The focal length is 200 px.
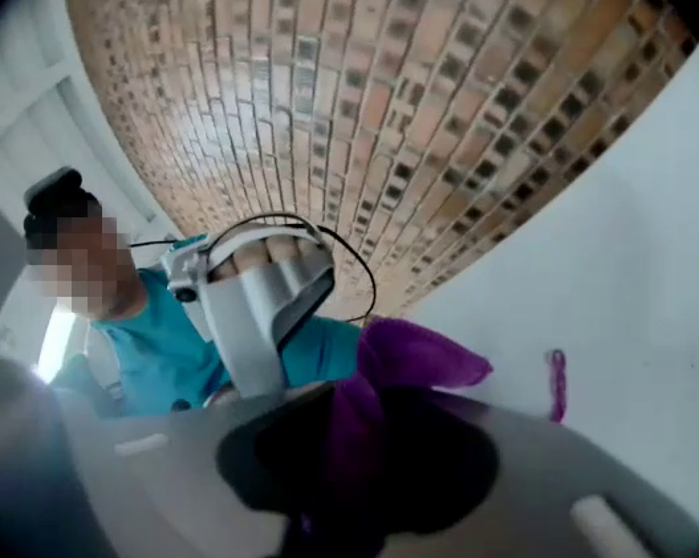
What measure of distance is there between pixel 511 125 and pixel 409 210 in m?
0.361

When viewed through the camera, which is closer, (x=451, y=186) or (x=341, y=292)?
(x=451, y=186)

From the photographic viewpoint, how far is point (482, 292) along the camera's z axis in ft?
0.659

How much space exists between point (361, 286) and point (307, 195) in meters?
0.627

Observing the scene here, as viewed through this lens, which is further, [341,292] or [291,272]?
[341,292]

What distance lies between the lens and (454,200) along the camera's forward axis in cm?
50.2

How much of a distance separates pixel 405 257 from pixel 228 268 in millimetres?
760

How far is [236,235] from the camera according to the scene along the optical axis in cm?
14.8

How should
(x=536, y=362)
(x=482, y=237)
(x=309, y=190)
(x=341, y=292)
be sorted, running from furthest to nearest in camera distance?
(x=341, y=292)
(x=309, y=190)
(x=482, y=237)
(x=536, y=362)

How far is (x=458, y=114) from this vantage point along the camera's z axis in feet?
1.042

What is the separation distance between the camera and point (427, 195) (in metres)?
0.524

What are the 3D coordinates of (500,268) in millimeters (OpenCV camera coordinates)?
(161, -13, 183)

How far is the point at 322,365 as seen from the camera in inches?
14.33

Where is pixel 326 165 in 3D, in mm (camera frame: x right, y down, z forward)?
(-70, -343, 560)

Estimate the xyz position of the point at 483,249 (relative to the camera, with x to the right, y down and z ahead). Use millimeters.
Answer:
(458, -104, 606)

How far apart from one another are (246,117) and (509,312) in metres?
0.759

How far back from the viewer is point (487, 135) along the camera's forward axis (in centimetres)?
32.4

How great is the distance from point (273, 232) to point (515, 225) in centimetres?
63.5

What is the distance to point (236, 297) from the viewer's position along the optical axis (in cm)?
10.1

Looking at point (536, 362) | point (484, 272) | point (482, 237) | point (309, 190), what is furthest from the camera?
point (309, 190)

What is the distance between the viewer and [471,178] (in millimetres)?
424

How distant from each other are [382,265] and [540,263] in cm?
79.3
